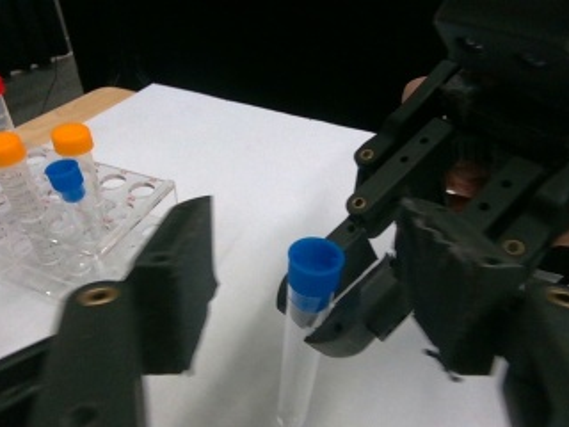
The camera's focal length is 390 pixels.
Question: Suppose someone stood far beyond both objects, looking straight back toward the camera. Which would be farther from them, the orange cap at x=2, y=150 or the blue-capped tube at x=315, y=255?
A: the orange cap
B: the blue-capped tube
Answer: B

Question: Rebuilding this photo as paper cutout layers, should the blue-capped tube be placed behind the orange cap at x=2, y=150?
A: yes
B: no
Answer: B

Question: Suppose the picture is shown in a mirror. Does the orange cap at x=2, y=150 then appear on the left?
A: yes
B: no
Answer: B

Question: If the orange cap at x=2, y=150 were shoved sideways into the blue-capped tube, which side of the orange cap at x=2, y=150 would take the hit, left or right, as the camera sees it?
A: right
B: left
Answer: A

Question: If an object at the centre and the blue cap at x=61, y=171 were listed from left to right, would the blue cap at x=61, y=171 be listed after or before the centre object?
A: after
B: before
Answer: B

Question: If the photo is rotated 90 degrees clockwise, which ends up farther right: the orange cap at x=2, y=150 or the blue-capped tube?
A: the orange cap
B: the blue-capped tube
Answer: A

